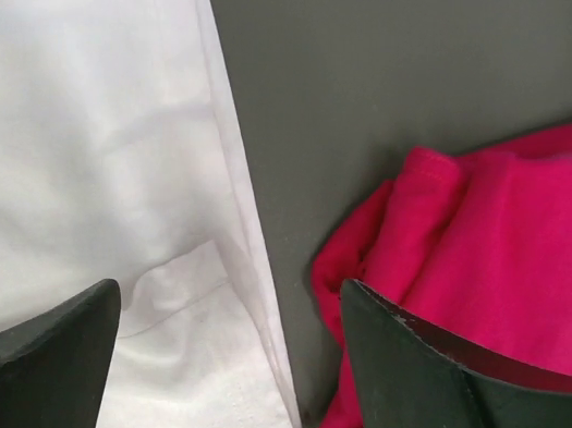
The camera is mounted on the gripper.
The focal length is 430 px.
1. How far left/right must the TCP travel to sit in line with the cloth located at (x=472, y=242)?
0.10 meters right
2. Going 0.02 meters along the direction the fingers point: short of the cloth located at (x=472, y=242) still?
yes
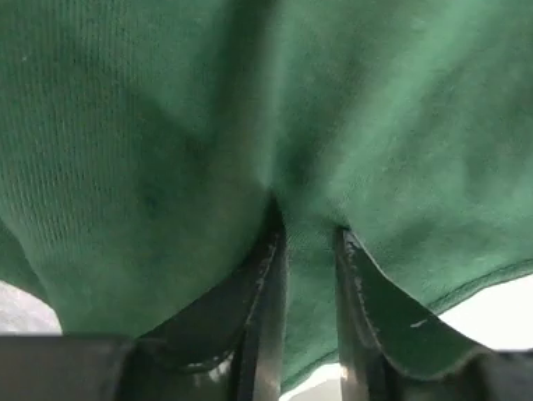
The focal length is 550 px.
3. How far left/right must the TCP travel to sit in line with the green t-shirt located at (x=458, y=48)?
0.04 meters right
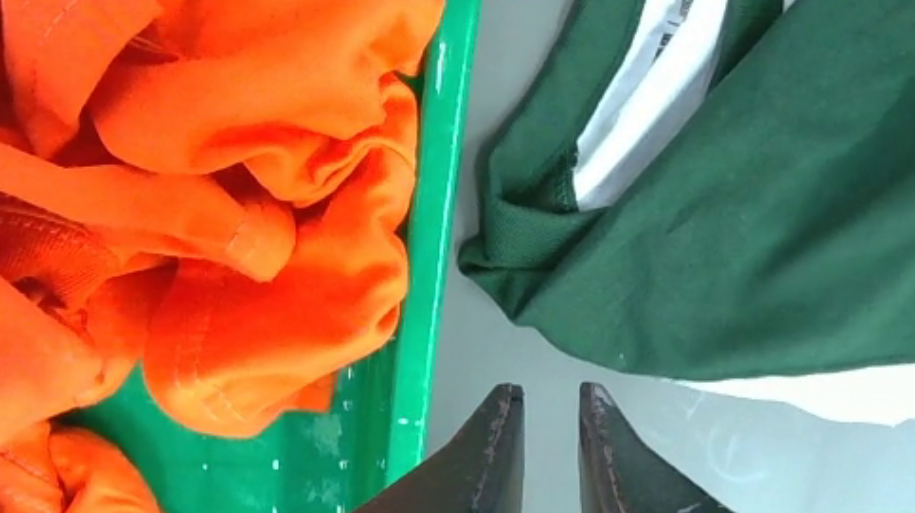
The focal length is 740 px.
4. How far left/right must the TCP travel to sit in line with the green bin located at (x=313, y=466)?
0.09 meters left
